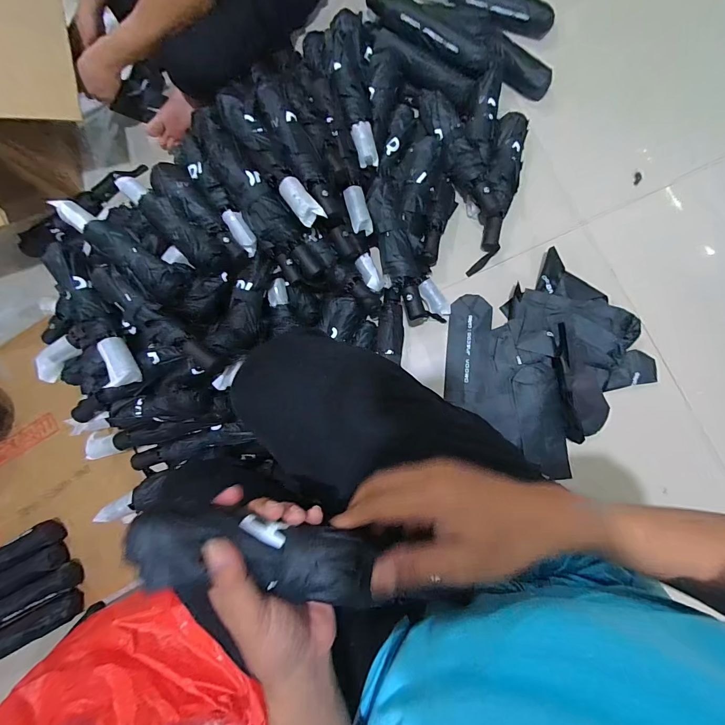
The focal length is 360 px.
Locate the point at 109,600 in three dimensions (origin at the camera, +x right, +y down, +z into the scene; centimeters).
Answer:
(-54.0, 50.7, 76.3)

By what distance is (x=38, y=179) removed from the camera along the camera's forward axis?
0.78m

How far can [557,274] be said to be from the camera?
0.68 metres

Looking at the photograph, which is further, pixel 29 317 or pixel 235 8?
pixel 29 317

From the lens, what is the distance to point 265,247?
0.67 metres

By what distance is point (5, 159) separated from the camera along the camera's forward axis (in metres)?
0.72

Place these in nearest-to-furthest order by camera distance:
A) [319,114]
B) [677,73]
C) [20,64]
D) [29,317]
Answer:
1. [319,114]
2. [20,64]
3. [29,317]
4. [677,73]

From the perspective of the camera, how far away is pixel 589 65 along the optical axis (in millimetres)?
1206

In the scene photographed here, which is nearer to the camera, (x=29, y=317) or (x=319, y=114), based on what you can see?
(x=319, y=114)

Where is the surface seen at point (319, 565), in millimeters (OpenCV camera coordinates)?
(-33, 153, 270)

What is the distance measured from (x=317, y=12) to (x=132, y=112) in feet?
1.67

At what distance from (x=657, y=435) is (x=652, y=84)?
1168 millimetres

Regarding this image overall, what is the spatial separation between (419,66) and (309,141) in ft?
0.90

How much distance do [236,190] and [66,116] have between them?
0.57m

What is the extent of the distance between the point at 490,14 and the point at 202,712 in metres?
1.39

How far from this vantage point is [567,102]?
4.262 feet

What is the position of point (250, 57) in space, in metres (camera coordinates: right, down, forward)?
(-0.233, -0.635, 0.746)

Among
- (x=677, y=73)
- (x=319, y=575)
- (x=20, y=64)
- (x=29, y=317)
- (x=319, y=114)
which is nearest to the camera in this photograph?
(x=319, y=575)

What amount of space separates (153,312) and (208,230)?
0.18 m

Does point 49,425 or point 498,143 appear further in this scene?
point 49,425

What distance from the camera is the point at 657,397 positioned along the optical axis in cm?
66.8

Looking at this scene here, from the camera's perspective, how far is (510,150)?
0.70 meters

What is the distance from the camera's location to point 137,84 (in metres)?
0.88
